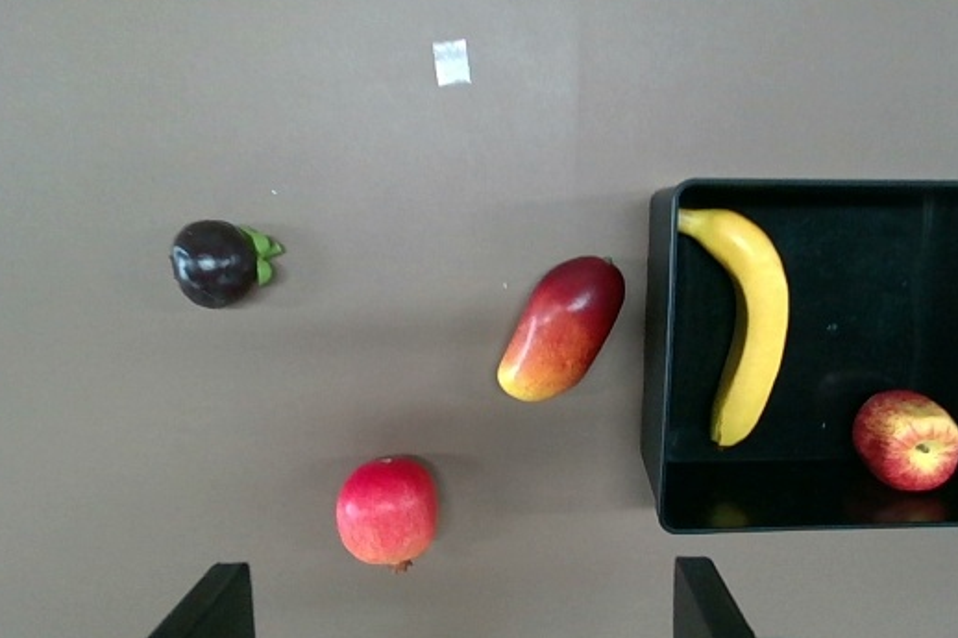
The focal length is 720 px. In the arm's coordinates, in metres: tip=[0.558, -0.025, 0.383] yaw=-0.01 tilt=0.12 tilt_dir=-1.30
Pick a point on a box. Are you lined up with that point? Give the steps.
Box: pixel (661, 409)
Where the gripper would land: (481, 282)
Error right in the picture ≈ 0.119 m
Error up in the picture ≈ -0.075 m
Picture right, in the arm's axes = (cos(yaw), sin(yaw)) = (cos(-0.01), sin(-0.01)) = (1.000, -0.010)
Picture up, in the arm's axes = (-sin(yaw), cos(yaw)) = (0.010, 1.000)
Move = error right × picture right + error up × picture up = 0.119 × (1.000, -0.010) + (-0.075) × (0.010, 1.000) = (0.118, -0.076) m
New position = tip + move = (0.558, -0.025) + (0.118, -0.076) = (0.676, -0.101) m
Distance to move = √(0.118² + (-0.076)²) = 0.140 m
Lined up (within 0.02 m)? 0.140 ≥ 0.02, so no
